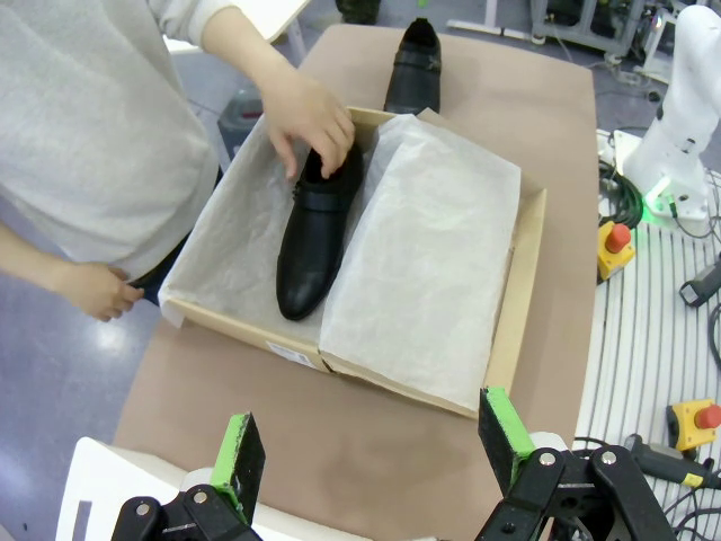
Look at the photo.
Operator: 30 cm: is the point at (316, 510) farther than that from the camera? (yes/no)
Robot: yes
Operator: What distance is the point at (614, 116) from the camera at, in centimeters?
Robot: 171.2 cm
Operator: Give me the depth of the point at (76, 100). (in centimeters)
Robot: 35.5 cm
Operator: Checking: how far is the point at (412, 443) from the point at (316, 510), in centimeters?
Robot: 14.1 cm
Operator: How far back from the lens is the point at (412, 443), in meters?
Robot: 0.456 m
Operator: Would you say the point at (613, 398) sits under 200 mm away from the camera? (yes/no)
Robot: no
